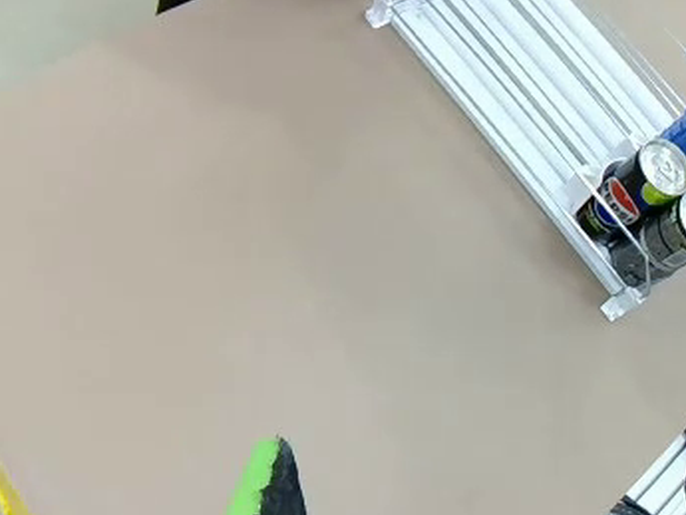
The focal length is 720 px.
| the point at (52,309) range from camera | 21 inches. |
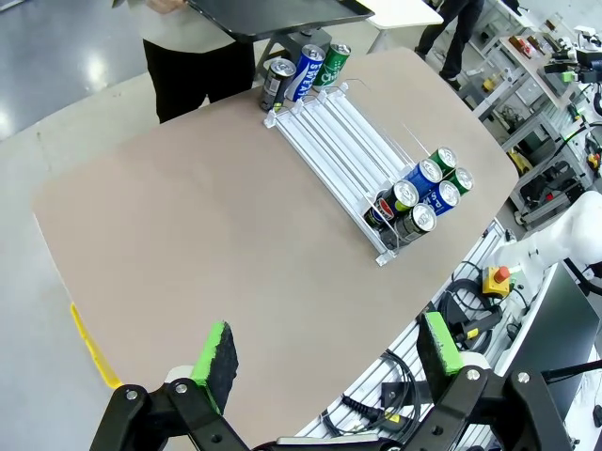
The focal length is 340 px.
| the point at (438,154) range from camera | 24 inches. |
